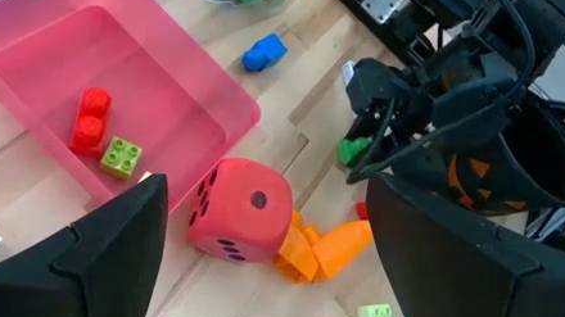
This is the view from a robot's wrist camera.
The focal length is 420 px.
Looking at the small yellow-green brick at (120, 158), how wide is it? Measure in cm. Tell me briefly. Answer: Around 3.4 cm, I'd say.
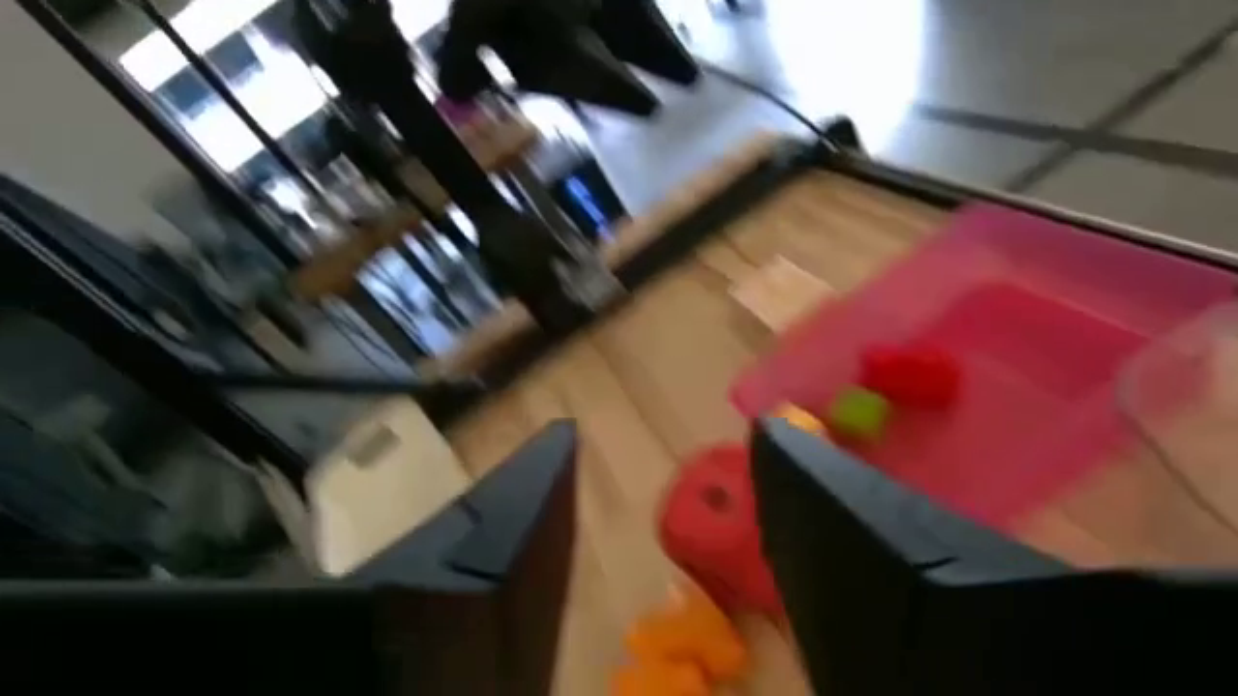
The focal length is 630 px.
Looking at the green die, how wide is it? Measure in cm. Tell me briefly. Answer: Around 4.0 cm, I'd say.
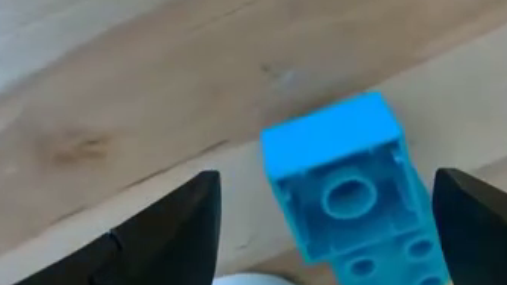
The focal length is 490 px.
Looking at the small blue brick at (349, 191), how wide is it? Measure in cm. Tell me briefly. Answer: Around 3.1 cm, I'd say.
